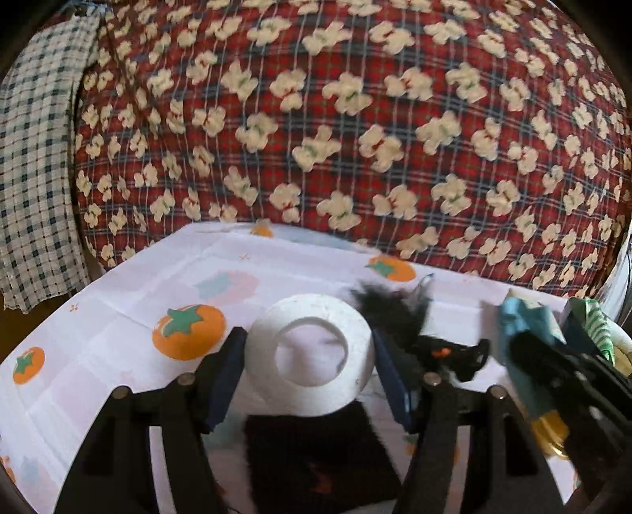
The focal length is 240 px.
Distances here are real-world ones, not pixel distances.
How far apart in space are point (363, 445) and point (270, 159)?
41.2 cm

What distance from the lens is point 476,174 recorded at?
316 mm

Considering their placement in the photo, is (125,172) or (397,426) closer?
(397,426)

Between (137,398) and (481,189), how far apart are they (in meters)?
0.486

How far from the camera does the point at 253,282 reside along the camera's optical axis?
0.323 metres

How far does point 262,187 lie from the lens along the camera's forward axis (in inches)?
16.51

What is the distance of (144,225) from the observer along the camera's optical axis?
529 millimetres

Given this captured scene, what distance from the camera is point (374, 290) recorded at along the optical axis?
21.1 cm

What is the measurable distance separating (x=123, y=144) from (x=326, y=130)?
53.9cm

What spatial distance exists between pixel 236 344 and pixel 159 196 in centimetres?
56.0

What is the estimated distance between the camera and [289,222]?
1.464ft

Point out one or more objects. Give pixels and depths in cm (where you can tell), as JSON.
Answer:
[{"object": "black fluffy pompom", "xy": [395, 312], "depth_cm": 20.1}, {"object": "red plaid blanket", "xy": [355, 118], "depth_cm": 31.8}, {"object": "black scrunchie", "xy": [454, 356], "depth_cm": 17.5}, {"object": "white ring", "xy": [316, 399]}]

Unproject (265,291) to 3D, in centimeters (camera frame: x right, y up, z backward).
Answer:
(-5.6, -2.7, -30.7)

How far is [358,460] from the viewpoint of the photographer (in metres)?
0.120

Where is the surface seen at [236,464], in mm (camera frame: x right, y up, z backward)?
(-48, -128, -116)

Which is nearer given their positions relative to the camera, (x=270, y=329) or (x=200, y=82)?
(x=270, y=329)

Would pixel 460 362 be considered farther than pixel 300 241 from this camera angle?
No

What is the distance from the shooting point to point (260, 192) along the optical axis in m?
0.428
